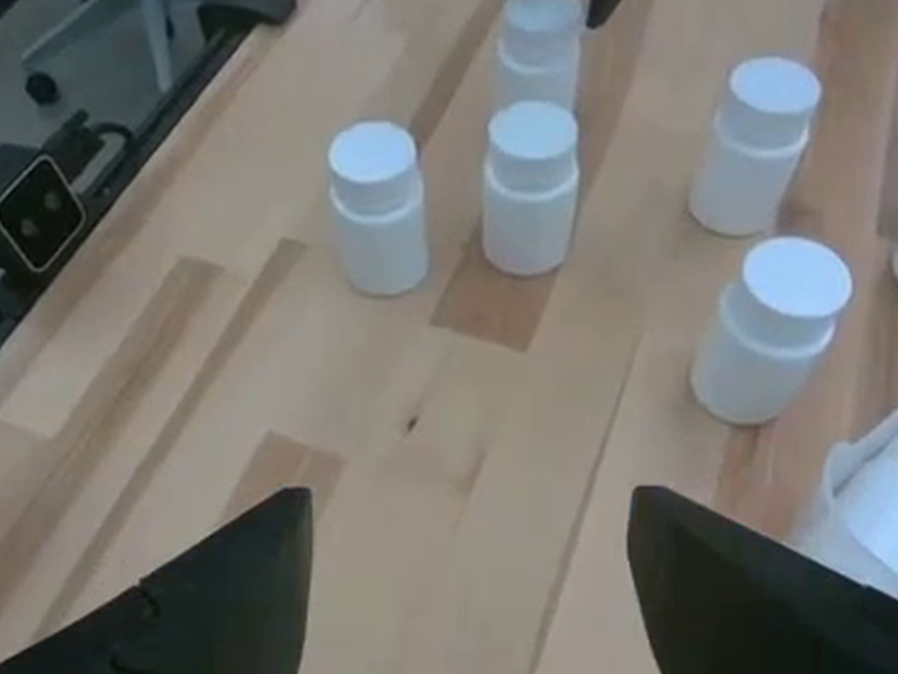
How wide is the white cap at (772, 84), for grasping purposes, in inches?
Roughly 1.4 inches.
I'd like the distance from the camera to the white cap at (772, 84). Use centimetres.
Depth: 32.1 centimetres.
